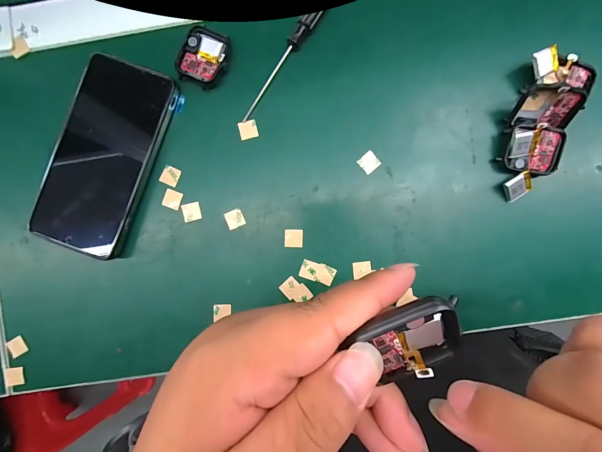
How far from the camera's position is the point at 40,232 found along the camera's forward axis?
240mm

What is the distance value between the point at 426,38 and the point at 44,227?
35.7 cm

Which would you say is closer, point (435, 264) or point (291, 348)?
point (291, 348)

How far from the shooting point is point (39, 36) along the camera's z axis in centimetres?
25.7

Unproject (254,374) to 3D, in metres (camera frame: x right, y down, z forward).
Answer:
(-0.015, 0.048, 0.094)

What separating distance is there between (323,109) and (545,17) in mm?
200

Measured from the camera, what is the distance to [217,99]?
250 mm

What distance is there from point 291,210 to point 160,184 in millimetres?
116

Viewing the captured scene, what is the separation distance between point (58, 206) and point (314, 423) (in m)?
0.266

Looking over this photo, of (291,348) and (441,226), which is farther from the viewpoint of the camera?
(441,226)

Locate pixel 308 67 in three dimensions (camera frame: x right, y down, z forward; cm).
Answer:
(0.6, -13.5, 24.6)

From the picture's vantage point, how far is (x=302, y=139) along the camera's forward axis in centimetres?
24.8

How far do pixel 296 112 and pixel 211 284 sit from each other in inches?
6.51

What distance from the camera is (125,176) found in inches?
9.21

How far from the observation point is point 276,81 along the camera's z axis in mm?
247

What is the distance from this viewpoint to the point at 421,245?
245mm

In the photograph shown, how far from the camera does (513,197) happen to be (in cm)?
23.8

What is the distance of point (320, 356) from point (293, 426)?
0.87 inches

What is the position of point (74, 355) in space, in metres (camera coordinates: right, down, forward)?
(-0.200, 0.114, 0.255)

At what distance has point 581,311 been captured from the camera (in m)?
0.238

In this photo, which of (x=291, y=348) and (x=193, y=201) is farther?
(x=193, y=201)
